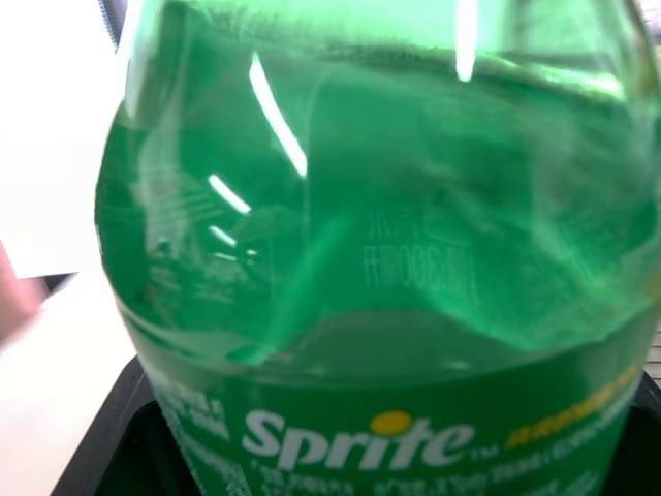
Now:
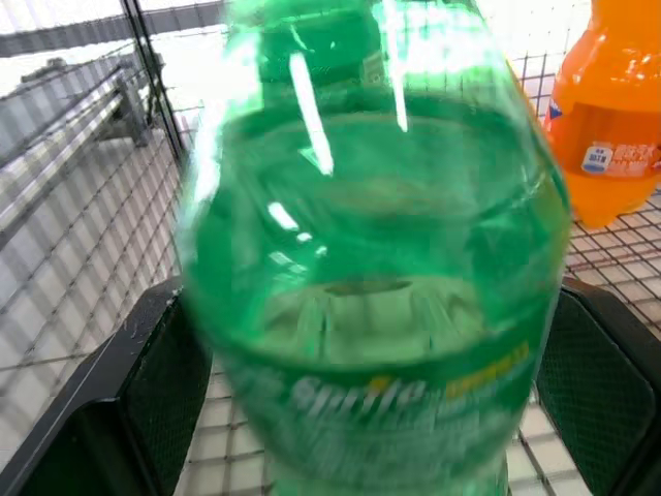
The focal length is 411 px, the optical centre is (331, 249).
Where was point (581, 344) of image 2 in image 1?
on the gripper
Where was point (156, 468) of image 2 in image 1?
on the gripper
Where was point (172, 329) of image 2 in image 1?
on the gripper
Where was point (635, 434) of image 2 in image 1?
out of view
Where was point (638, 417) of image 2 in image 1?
out of view
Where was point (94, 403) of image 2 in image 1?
on the gripper
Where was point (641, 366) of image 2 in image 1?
on the gripper
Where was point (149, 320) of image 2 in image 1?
on the gripper
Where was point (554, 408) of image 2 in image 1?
on the gripper
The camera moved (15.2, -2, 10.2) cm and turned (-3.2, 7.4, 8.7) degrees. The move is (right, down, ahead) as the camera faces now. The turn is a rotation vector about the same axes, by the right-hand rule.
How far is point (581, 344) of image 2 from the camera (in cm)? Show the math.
In image 1: it moves with the camera, so can't triangulate
Depth ≈ 7.1 cm
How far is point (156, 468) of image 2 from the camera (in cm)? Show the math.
In image 1: it moves with the camera, so can't triangulate
Depth ≈ 6.4 cm
